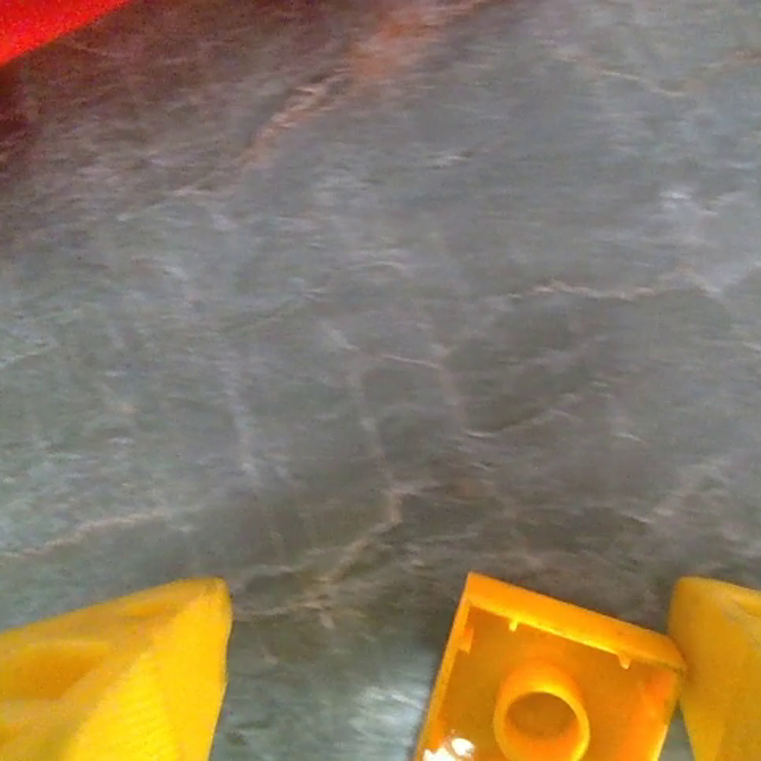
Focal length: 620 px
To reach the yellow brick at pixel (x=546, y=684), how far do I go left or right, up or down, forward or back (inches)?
0.5 in right, 0.3 in down, 0.3 in back
